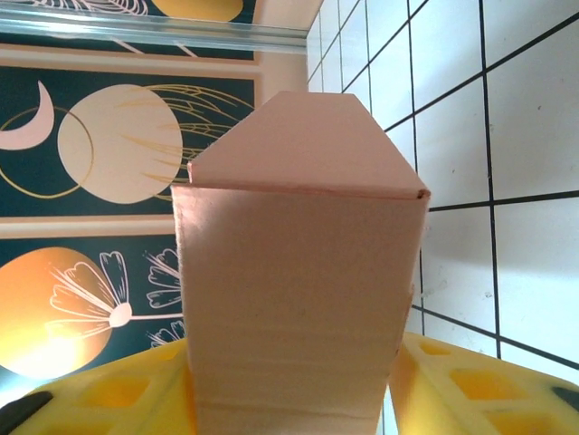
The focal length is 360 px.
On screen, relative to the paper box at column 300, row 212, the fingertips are lower.
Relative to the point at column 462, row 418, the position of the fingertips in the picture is higher.
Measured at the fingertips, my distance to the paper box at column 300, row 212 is 0.050m.
